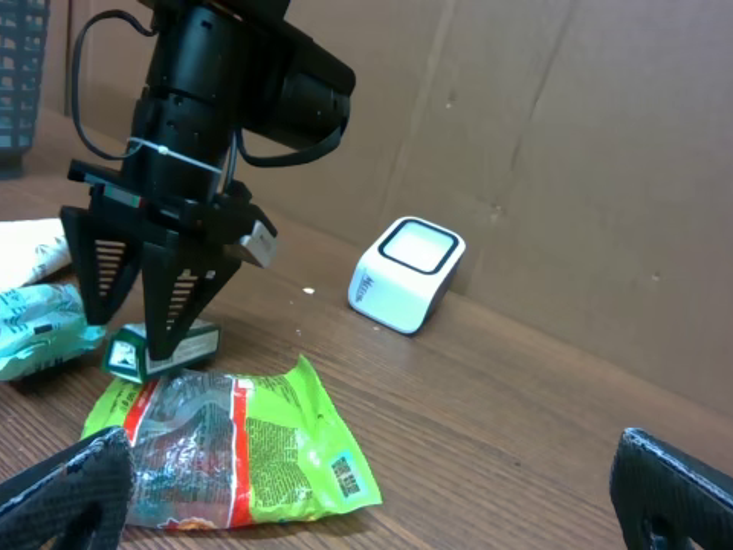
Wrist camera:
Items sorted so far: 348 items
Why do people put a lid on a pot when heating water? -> A lid keeps the heat in, so the water boils faster.
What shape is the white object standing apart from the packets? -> A cube with rounded edges
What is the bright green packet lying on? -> It is lying on a brown wood-grain surface.
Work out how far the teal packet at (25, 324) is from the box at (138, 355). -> Roughly 7.9 centimetres.
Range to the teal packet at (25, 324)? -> Roughly 31.5 centimetres.
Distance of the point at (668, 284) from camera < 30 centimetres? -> No.
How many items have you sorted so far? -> I have sorted 348 items so far.
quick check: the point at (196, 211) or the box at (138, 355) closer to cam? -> The point at (196, 211).
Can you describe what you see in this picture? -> A black robot arm with a gripper reaches down over a wood-grain surface holding several packets, a small dark green box and a white cube-like object, with a blue-grey basket at the edge and a brown backdrop behind.
